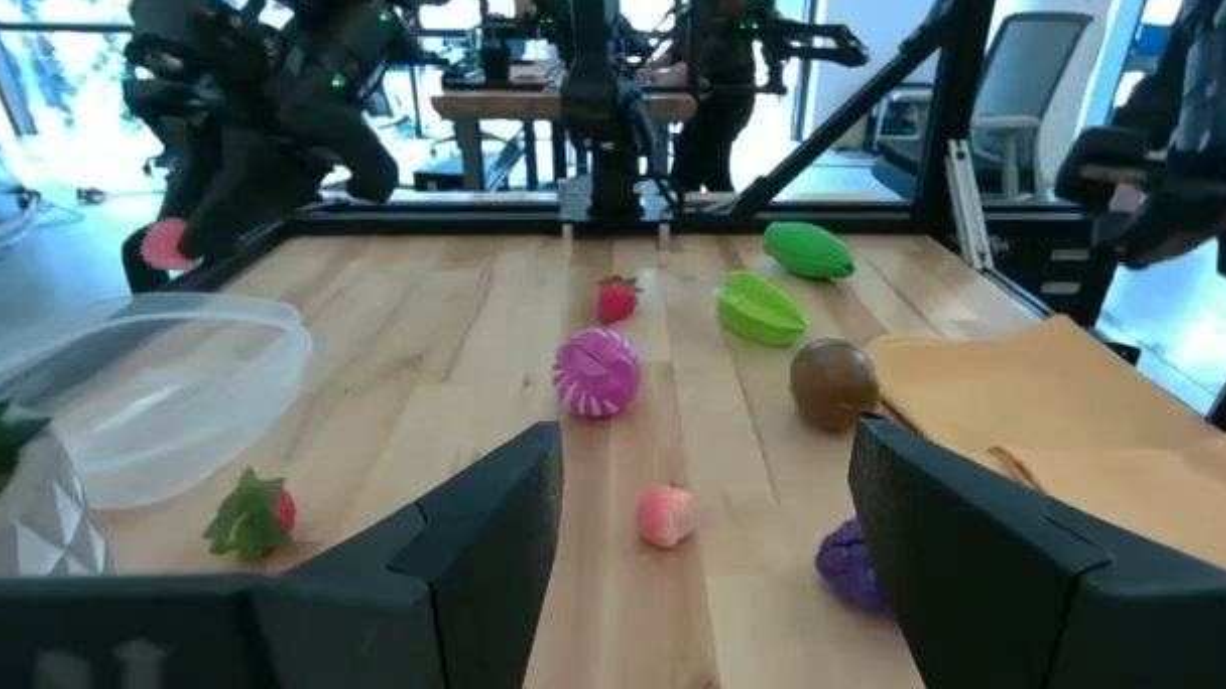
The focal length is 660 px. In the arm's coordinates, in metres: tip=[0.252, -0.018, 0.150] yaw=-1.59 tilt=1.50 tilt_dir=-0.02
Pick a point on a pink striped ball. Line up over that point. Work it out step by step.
Pink striped ball: pixel (597, 359)
Spot straight below the gripper: below the picture
Gap right in the picture: about -0.034 m
Gap up in the picture: about 0.261 m
Picture right, in the arm's axes = (cos(yaw), sin(yaw)) = (cos(-1.59), sin(-1.59)) = (-0.019, -1.000)
Picture up, in the arm's axes = (-sin(yaw), cos(yaw)) = (1.000, -0.019)
Move = gap right * picture right + gap up * picture up = -0.034 * (-0.019, -1.000) + 0.261 * (1.000, -0.019) = (0.262, 0.029) m
New position = tip + move = (0.252, -0.018) + (0.262, 0.029) = (0.514, 0.011) m
Length of the move = sqrt(0.262^2 + 0.029^2) = 0.264 m
Already lined up (within 0.02 m)? 0.264 >= 0.02, so no
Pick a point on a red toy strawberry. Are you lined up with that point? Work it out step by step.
Red toy strawberry: pixel (253, 526)
Spot straight below the gripper: below the picture
Gap right in the picture: about -0.183 m
Gap up in the picture: about 0.140 m
Picture right, in the arm's axes = (cos(yaw), sin(yaw)) = (cos(-1.59), sin(-1.59)) = (-0.019, -1.000)
Picture up, in the arm's axes = (-sin(yaw), cos(yaw)) = (1.000, -0.019)
Move = gap right * picture right + gap up * picture up = -0.183 * (-0.019, -1.000) + 0.140 * (1.000, -0.019) = (0.143, 0.180) m
New position = tip + move = (0.252, -0.018) + (0.143, 0.180) = (0.395, 0.162) m
Length of the move = sqrt(0.143^2 + 0.180^2) = 0.230 m
Lined up (within 0.02 m)? 0.230 >= 0.02, so no
